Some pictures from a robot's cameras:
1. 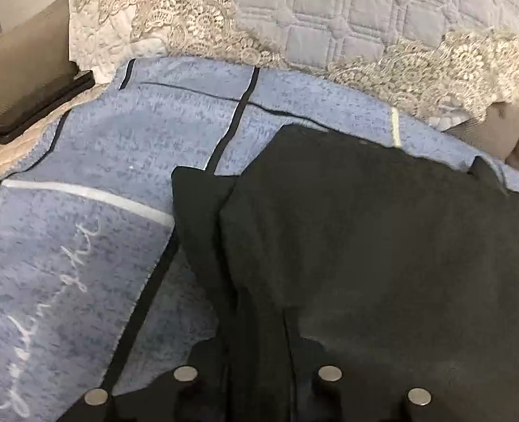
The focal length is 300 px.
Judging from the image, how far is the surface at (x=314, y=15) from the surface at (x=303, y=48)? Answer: About 4 cm.
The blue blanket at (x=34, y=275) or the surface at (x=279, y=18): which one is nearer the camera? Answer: The blue blanket at (x=34, y=275).
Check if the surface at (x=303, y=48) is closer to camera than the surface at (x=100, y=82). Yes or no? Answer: Yes.
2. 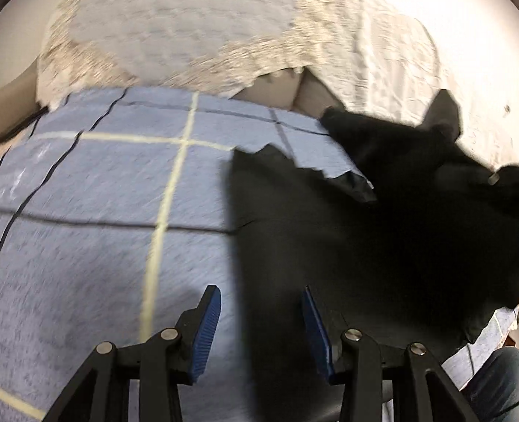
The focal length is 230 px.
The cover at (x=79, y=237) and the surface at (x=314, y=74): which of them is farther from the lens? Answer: The surface at (x=314, y=74).
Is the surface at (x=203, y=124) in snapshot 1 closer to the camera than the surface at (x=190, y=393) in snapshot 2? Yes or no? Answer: No.
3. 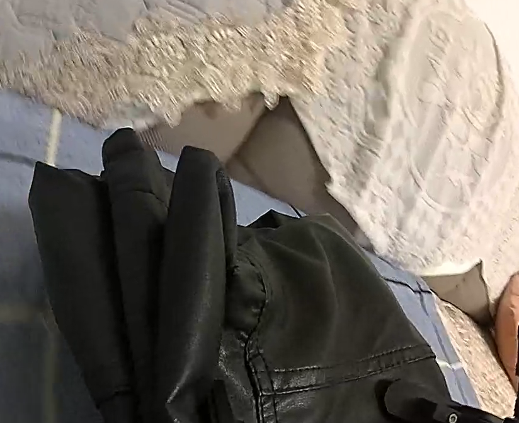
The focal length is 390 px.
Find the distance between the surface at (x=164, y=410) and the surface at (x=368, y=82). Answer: About 54 cm.
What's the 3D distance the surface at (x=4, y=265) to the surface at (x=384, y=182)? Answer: About 54 cm.
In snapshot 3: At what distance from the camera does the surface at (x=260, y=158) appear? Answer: About 54 cm.
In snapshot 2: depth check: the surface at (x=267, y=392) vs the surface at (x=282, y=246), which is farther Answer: The surface at (x=282, y=246).
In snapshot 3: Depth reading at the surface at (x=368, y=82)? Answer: About 53 cm.
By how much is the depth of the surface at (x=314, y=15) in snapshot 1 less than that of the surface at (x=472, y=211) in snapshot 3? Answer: 48 cm.
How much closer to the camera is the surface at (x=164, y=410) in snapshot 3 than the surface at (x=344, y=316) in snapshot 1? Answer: 5 cm.
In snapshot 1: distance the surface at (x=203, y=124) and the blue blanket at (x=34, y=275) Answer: About 17 cm.
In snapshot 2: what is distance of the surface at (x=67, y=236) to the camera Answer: About 14 cm.
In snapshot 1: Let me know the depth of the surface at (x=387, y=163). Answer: About 21 cm.
